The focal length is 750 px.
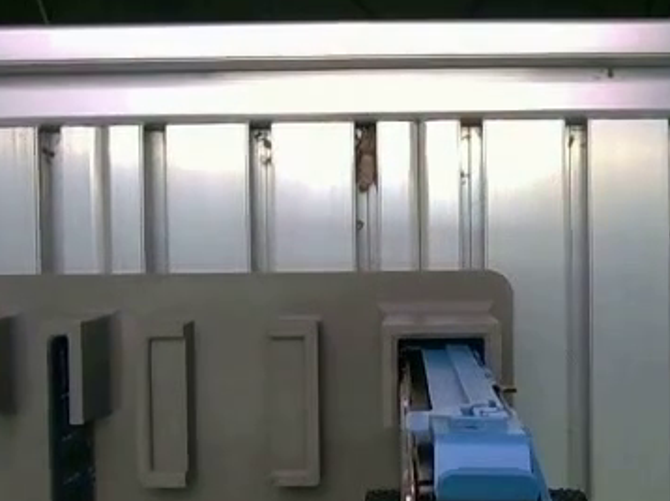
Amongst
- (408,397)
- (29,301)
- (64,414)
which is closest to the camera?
(408,397)

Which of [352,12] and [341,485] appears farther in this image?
[352,12]

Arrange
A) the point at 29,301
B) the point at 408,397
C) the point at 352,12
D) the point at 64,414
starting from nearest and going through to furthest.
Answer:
the point at 408,397, the point at 64,414, the point at 29,301, the point at 352,12

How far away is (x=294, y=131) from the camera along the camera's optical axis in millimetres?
283

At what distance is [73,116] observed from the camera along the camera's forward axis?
0.29 meters

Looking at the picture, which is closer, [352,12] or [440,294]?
[440,294]

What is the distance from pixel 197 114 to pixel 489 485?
0.660 feet

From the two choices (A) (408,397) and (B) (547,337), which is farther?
(B) (547,337)

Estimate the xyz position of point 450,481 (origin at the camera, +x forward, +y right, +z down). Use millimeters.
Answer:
(126, 20, 40)

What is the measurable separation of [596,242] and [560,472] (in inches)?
3.48

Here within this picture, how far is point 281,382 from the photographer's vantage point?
270 millimetres

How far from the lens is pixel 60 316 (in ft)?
0.94

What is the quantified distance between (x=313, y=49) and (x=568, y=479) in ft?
0.62

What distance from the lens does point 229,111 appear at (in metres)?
0.29

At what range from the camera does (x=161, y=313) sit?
0.28m

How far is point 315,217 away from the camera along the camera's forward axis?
283mm

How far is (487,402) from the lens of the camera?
163 millimetres

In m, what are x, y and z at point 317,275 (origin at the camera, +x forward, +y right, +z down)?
(0.275, -0.006, 0.009)

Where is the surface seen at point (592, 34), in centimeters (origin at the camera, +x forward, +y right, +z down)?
(26.9, 9.7, -8.1)

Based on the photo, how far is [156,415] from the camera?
27.5 cm

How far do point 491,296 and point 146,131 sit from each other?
0.14 metres

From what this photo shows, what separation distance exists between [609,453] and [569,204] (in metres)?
0.10

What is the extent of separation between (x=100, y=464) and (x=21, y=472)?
0.03m
